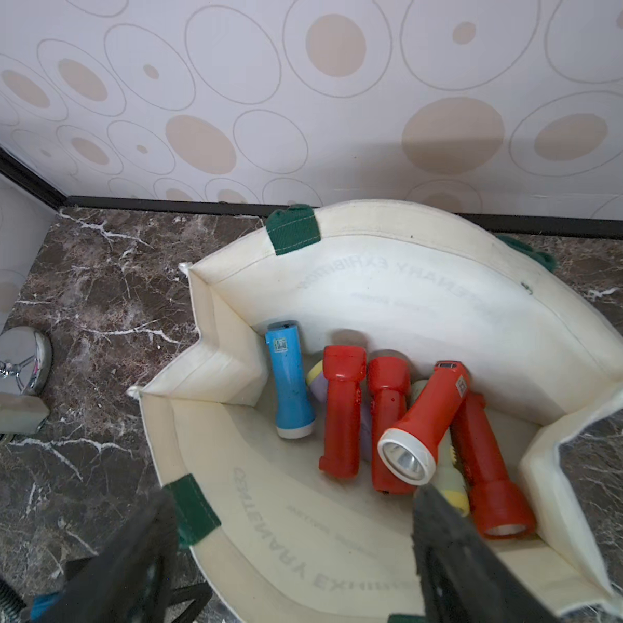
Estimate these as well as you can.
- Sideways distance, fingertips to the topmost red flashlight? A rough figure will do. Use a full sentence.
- Relative to the jaws, the side-to-side position of the topmost red flashlight is 11 cm to the right.
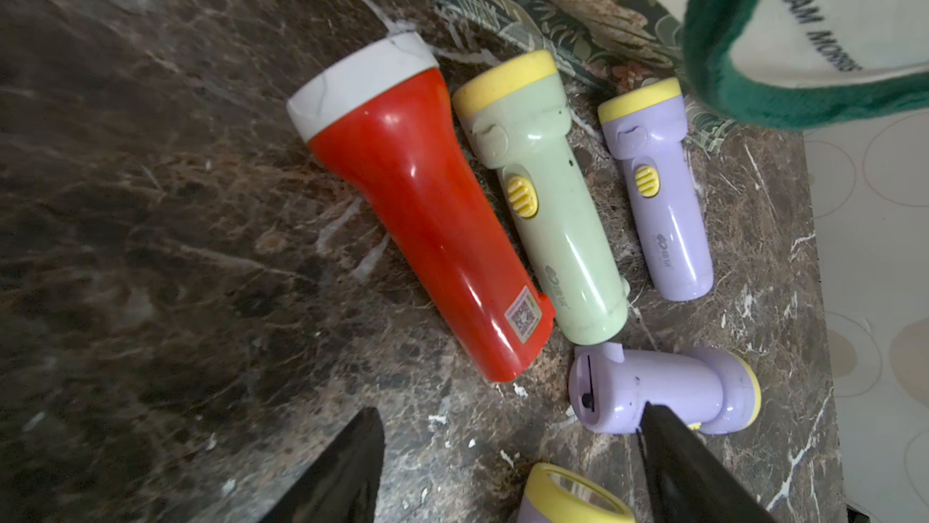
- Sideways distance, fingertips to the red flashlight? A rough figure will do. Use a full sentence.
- Relative to the jaws, the side-to-side position of the red flashlight is 3 cm to the left.
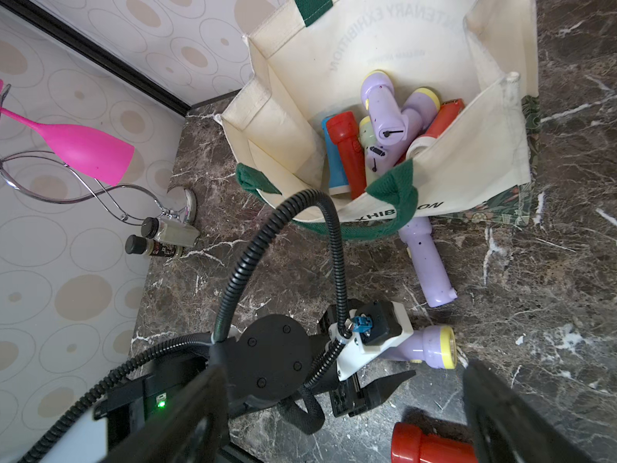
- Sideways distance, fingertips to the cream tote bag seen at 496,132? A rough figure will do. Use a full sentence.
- Relative to the jaws, the side-to-side position of the cream tote bag seen at 496,132 is 10 cm to the right.
